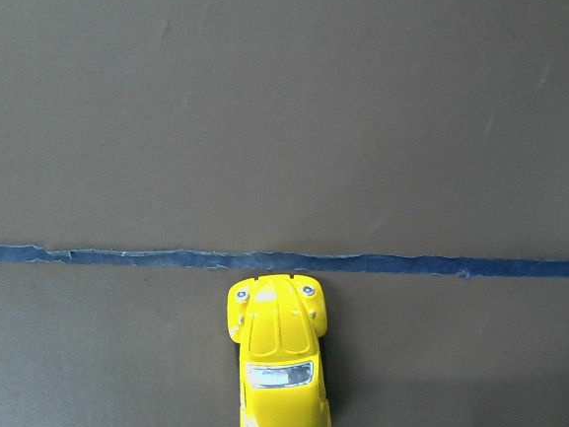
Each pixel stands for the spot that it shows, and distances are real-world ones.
1. What is the Euclidean distance between point 353,283 and point 211,295?
Straight line: 7.3 cm.
2. Point 57,20 is less than 10 cm from camera, true?
no
3. Determine the distance from point 447,191 to point 440,94.
~4.7 cm
4. What's the range from the camera to point 440,94?
21.4 cm, roughly.
5. Work out whether point 211,295 or point 215,0 is the more distant one.
Point 211,295 is the more distant one.
6. I'm trying to tell which is farther from the camera, point 353,283 or point 198,12.
Probably point 353,283.
